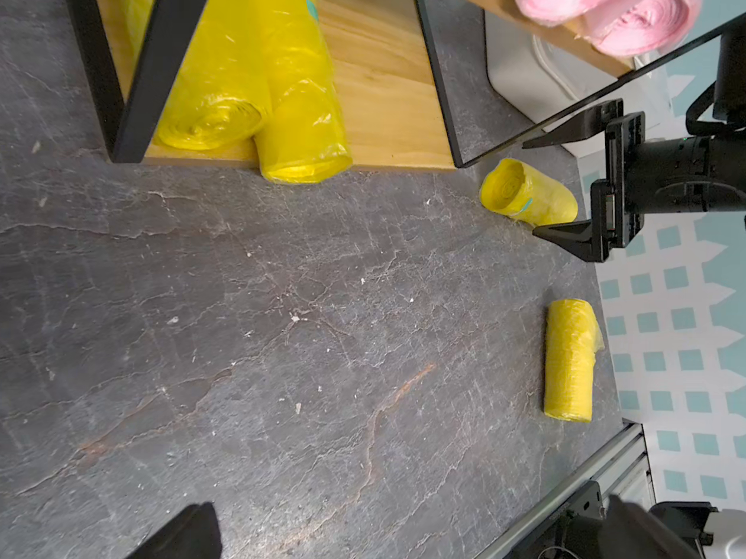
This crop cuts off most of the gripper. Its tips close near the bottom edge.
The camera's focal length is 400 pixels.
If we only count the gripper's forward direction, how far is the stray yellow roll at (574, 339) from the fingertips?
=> 31.4 centimetres.
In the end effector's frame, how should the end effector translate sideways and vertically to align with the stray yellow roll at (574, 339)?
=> Right 18.9 centimetres, down 14.2 centimetres.
